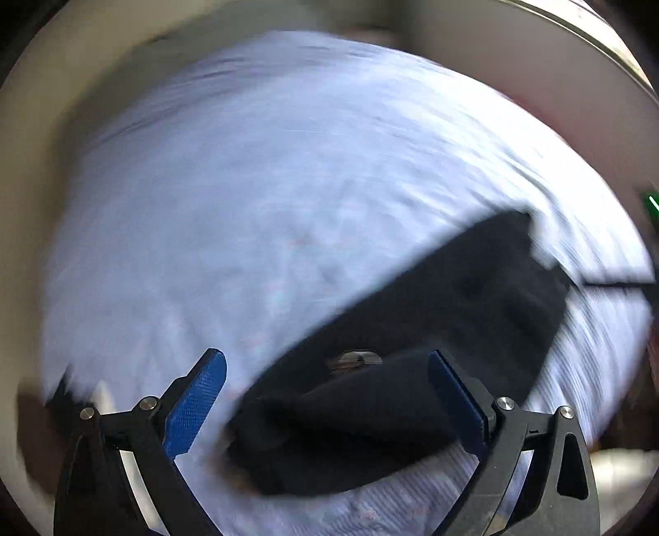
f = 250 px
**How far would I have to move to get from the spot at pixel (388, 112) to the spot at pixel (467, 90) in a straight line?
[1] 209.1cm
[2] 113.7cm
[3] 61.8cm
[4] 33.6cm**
[4] 33.6cm

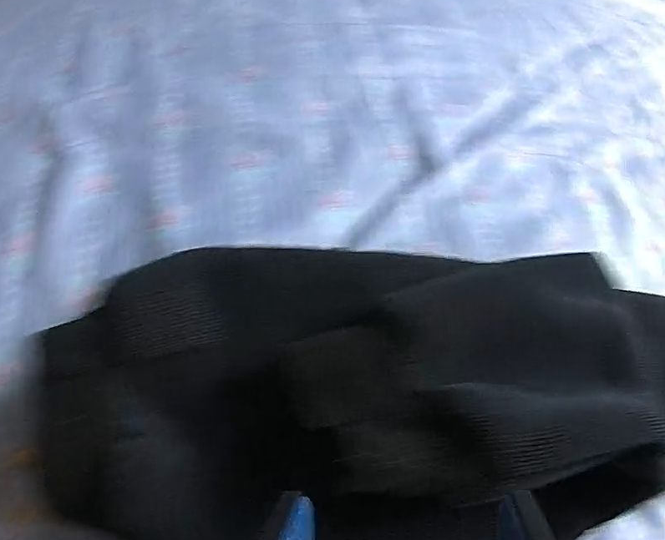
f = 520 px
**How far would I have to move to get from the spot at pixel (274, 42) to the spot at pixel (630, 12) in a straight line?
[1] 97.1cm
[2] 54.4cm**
[2] 54.4cm

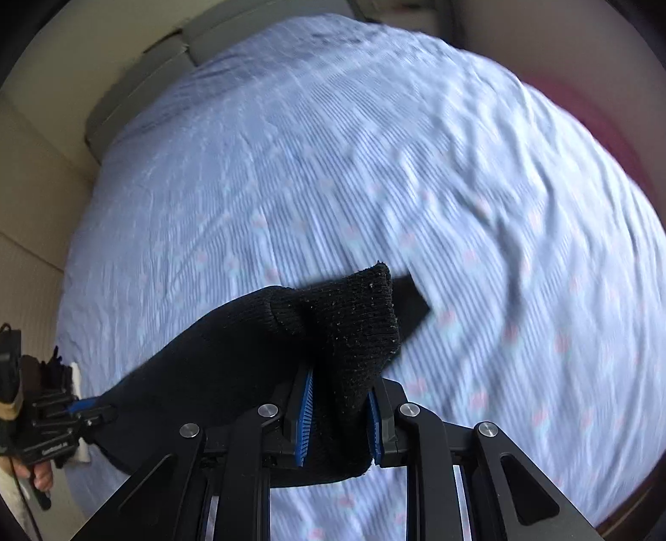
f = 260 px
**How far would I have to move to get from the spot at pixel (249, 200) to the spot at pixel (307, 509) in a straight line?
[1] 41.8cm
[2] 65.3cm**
[1] 41.8cm

